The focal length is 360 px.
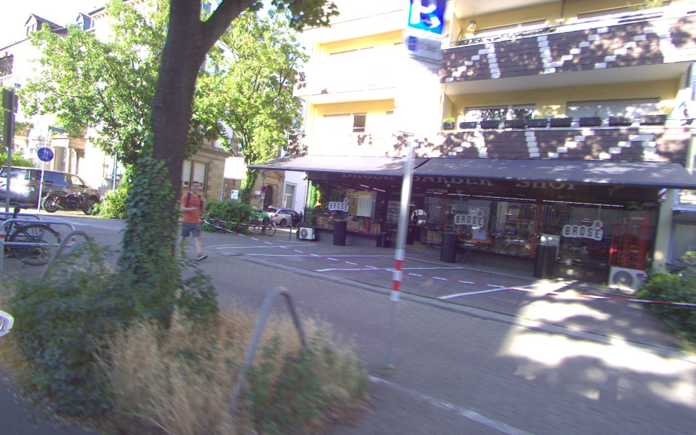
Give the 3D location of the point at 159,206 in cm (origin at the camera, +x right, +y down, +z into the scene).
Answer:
(-199, -21, 376)

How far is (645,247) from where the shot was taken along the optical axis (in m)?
10.5

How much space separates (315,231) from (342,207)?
1.95 meters

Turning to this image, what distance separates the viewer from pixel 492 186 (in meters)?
12.3

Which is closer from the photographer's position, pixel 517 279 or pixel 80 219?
pixel 517 279

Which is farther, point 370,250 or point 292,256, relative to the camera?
point 370,250

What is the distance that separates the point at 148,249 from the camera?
370 centimetres

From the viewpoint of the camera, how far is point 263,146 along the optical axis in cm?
1346

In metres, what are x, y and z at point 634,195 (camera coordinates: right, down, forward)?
(8.26, -0.90, 10.38)

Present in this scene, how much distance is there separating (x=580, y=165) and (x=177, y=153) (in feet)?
32.7

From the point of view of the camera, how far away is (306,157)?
14707mm

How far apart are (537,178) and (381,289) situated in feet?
15.3

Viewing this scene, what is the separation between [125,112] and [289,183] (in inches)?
717

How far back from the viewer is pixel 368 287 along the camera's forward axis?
24.3 feet

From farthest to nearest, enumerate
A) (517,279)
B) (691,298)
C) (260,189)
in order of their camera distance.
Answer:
1. (260,189)
2. (517,279)
3. (691,298)

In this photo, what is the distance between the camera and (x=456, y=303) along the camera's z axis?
672cm

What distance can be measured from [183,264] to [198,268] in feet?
1.77

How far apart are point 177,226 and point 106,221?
15203 millimetres

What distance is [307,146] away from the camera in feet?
49.8

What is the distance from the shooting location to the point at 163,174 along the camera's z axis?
3.76m

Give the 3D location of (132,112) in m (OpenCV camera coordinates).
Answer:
(-9.85, -4.98, 16.20)

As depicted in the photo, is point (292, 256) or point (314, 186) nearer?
point (292, 256)

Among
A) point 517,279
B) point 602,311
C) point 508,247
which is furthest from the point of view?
point 508,247
